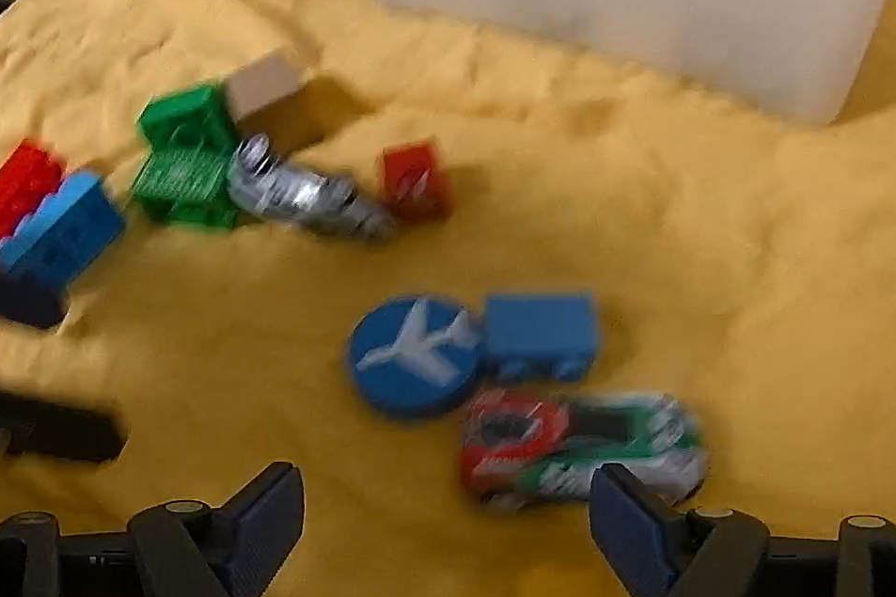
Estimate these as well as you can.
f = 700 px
width of the small red cube seen at (417,192) - 21 mm
depth to the blue brick seen at (538,337) - 192 mm
the yellow cloth seen at (872,298) range from camera - 203 mm
